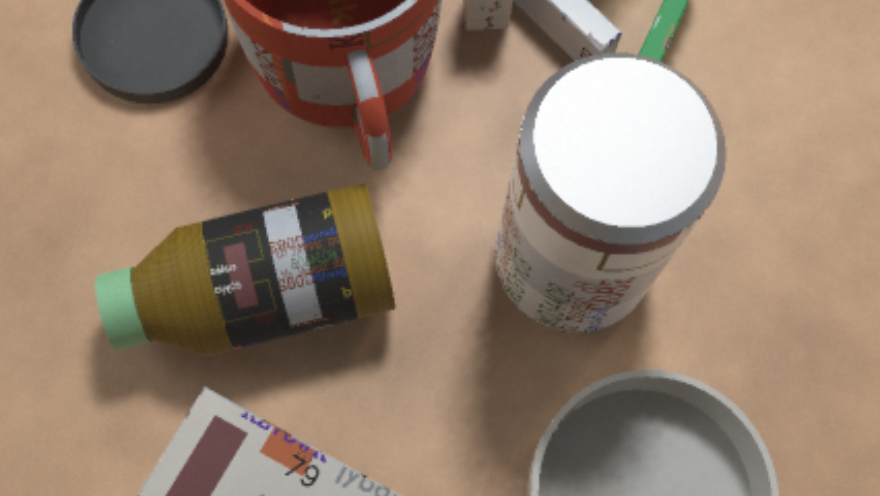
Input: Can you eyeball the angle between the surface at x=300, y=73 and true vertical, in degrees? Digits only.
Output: 1
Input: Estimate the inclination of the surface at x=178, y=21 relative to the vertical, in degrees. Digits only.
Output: 90
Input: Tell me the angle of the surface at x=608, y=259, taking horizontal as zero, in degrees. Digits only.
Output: 90
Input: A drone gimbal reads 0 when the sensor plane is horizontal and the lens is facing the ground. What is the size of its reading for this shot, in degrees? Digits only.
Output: 18
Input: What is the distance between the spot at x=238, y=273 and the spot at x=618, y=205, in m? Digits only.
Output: 0.146
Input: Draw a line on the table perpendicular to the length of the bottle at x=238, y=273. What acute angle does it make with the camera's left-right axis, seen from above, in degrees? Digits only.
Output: 71
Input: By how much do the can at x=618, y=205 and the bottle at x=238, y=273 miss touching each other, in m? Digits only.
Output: 0.045
